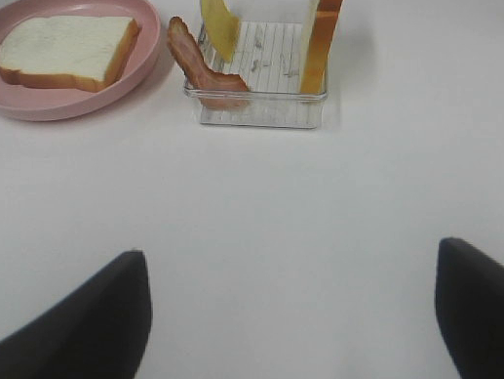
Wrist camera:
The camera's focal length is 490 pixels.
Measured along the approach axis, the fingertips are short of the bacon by 34.2 centimetres.
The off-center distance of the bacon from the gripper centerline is 8.5 centimetres to the left.
